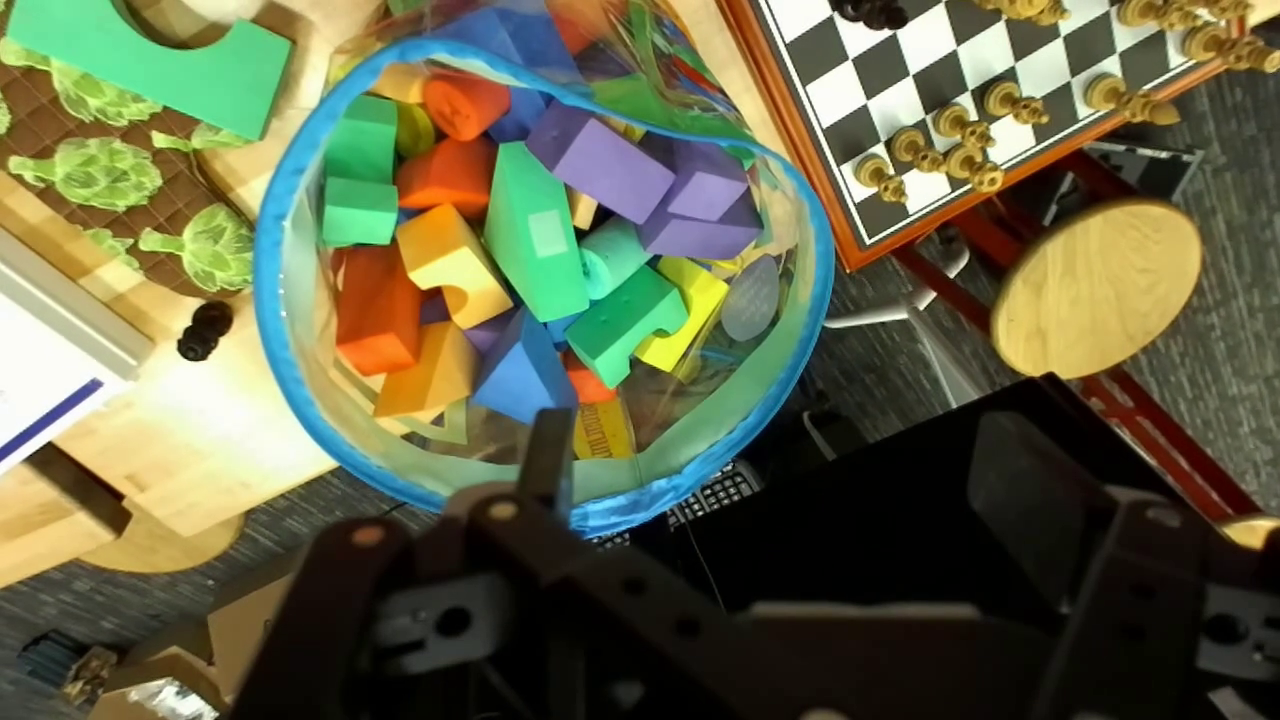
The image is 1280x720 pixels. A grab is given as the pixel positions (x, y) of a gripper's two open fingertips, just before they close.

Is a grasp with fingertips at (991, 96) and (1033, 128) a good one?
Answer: Yes

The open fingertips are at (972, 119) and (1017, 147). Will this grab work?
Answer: No

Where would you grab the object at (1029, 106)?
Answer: [[1010, 79], [1025, 132]]

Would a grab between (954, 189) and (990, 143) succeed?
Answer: Yes

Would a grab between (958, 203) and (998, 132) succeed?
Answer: Yes

